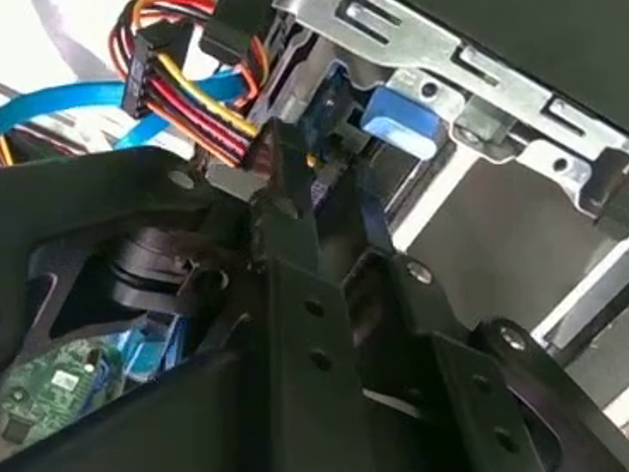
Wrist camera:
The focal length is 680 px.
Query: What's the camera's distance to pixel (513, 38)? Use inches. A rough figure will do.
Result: Around 5 in.
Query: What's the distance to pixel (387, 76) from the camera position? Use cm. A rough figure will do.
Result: Around 14 cm.
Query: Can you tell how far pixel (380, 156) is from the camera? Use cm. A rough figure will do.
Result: Around 16 cm.
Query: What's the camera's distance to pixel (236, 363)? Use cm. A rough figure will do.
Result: Around 9 cm.
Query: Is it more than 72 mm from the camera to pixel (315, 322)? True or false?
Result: True.
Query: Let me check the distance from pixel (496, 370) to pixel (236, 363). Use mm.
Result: Around 41 mm.
